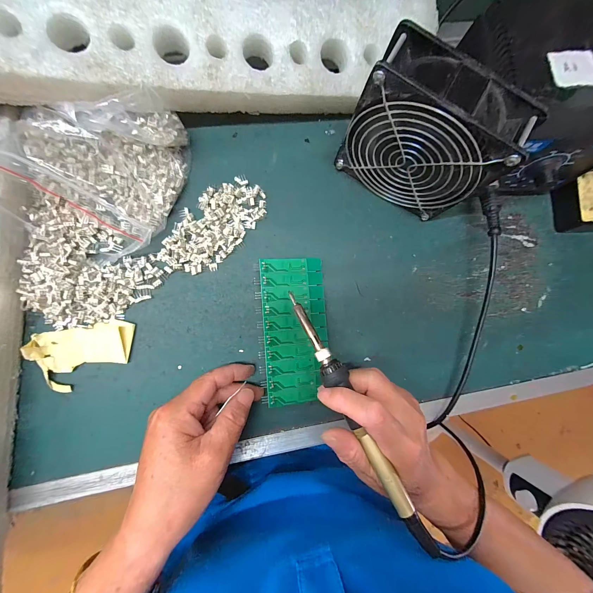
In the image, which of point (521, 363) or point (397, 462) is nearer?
point (397, 462)

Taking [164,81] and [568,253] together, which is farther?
[568,253]

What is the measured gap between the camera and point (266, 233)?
0.28 meters

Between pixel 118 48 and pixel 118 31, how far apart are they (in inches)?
0.50

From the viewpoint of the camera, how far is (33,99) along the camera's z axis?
8.40 inches

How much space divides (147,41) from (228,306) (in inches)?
8.75

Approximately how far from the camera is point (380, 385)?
0.21 metres

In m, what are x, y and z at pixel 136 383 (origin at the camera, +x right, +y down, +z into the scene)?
(-0.151, 0.082, 0.256)

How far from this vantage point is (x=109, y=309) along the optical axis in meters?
0.25

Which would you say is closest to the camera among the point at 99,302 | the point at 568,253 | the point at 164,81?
the point at 164,81

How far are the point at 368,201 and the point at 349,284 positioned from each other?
3.57 inches

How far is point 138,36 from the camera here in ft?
0.69

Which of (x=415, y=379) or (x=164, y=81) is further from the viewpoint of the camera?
(x=415, y=379)

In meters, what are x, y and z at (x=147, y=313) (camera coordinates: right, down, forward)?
(-0.144, 0.016, 0.262)

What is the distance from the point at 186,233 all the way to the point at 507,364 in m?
0.36

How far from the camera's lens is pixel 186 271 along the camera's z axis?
26.4cm

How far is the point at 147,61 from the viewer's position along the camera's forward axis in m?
0.21

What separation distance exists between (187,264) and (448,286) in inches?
10.73

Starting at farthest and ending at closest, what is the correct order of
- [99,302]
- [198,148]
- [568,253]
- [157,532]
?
[568,253]
[198,148]
[99,302]
[157,532]

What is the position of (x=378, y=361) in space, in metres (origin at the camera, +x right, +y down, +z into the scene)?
(0.085, 0.067, 0.280)

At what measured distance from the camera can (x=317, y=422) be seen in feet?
0.89

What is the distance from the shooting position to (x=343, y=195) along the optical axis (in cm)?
28.7

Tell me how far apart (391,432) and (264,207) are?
227mm
